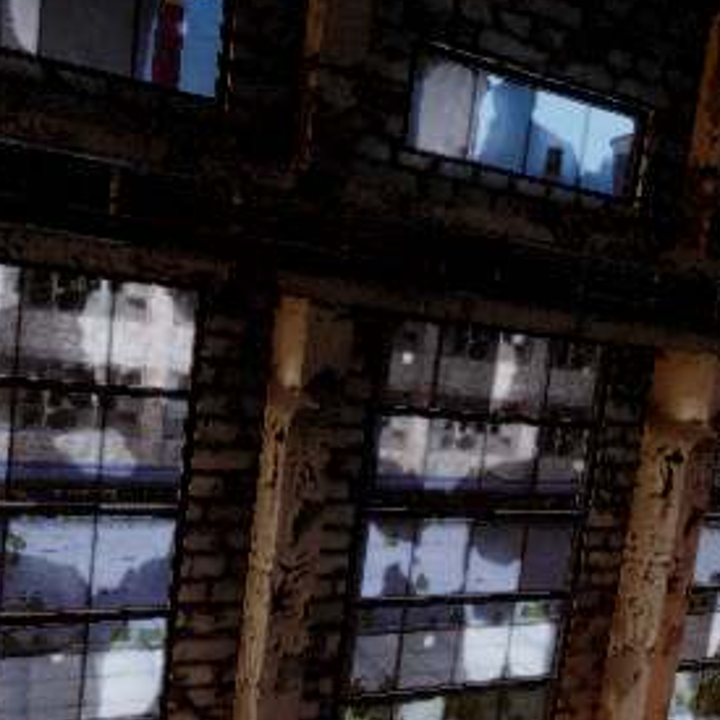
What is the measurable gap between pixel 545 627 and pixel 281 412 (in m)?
13.8

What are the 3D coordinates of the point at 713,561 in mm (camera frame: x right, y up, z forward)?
(11883, -6791, 26299)

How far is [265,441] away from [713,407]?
4706mm

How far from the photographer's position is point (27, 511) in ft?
24.5

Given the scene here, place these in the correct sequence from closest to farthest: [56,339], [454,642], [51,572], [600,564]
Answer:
1. [600,564]
2. [454,642]
3. [51,572]
4. [56,339]

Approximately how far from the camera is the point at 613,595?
965cm

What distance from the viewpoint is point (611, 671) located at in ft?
31.5

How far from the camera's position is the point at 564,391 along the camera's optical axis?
32017mm

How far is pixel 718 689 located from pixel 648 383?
9.69 m

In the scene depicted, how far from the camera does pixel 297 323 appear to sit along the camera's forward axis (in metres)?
7.26

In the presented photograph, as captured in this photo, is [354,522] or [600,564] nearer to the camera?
[354,522]

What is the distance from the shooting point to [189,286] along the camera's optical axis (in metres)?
7.71

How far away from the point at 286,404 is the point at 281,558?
1346 mm

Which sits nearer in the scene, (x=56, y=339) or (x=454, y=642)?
(x=454, y=642)

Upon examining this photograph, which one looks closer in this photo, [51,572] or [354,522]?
[354,522]

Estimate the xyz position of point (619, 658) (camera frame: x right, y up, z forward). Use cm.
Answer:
(312, -361, 950)

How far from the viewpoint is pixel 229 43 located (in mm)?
7670

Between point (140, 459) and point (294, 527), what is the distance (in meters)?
20.5

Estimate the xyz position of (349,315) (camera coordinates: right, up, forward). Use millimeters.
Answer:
(-50, 348, 7118)

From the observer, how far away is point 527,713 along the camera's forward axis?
47.6 ft

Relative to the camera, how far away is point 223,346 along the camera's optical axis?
7827 millimetres

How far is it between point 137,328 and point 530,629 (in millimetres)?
14957

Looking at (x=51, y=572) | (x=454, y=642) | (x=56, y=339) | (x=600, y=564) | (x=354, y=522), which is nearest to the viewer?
(x=354, y=522)
